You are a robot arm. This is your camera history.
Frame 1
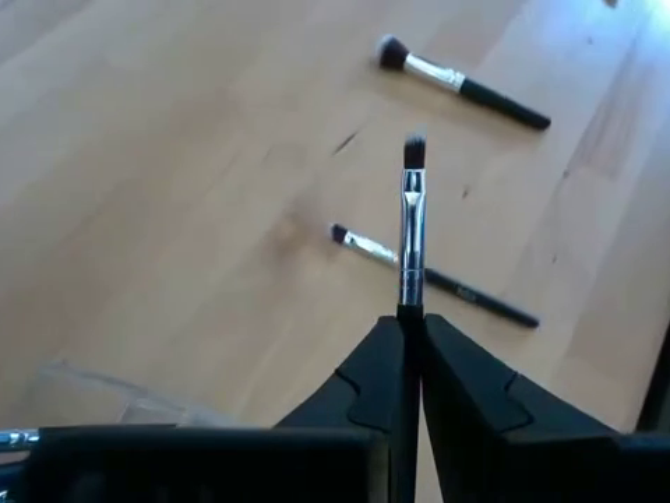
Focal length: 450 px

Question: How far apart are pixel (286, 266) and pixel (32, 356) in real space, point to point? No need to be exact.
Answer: roughly 133 mm

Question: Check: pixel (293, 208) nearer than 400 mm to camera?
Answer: yep

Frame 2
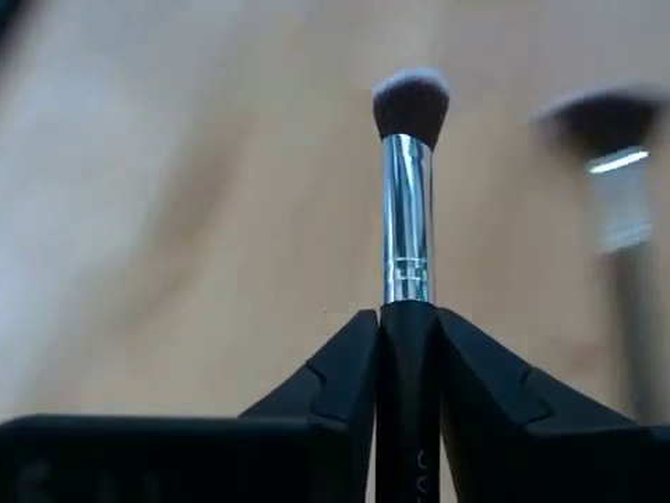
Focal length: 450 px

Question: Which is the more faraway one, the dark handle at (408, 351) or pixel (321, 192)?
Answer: pixel (321, 192)

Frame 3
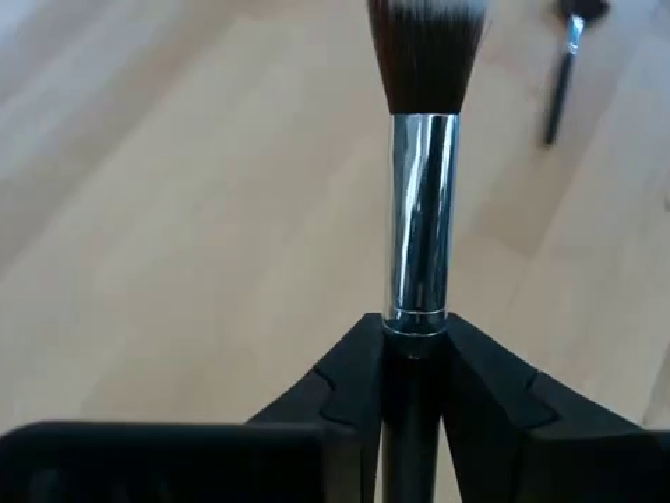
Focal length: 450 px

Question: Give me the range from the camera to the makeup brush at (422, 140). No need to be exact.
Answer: roughly 78 mm

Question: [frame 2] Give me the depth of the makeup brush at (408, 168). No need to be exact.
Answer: roughly 109 mm

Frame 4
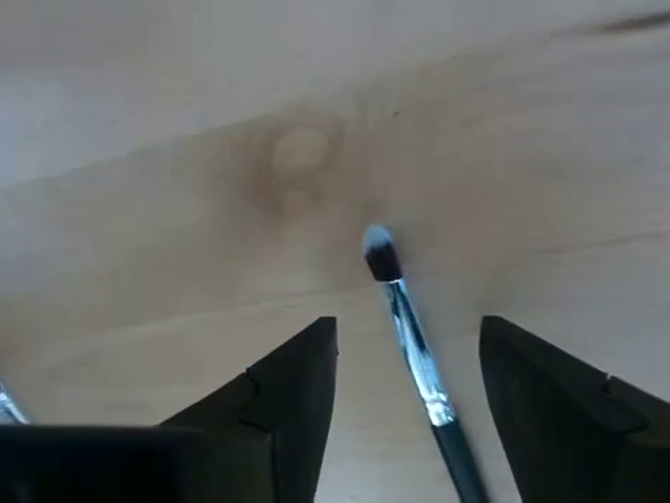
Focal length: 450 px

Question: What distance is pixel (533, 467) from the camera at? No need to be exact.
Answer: roughly 75 mm

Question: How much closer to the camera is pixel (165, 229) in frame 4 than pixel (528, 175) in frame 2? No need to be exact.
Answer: 65 mm

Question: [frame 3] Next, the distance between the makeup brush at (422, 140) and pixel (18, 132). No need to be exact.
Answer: roughly 343 mm

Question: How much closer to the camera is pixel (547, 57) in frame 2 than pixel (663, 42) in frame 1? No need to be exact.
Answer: 167 mm

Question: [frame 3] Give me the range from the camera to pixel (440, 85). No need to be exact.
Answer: roughly 76 mm

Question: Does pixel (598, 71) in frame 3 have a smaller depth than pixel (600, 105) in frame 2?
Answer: nope

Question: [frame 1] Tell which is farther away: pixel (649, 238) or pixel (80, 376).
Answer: pixel (649, 238)

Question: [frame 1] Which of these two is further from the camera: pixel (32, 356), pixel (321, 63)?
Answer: pixel (321, 63)

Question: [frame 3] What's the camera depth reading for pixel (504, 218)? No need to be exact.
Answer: roughly 297 mm

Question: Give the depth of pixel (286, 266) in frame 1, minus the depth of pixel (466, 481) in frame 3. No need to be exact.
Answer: 183 mm

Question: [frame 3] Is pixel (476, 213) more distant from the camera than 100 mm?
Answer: yep

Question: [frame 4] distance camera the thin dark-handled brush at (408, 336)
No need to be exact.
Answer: roughly 115 mm

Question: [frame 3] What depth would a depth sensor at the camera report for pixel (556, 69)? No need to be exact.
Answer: roughly 343 mm

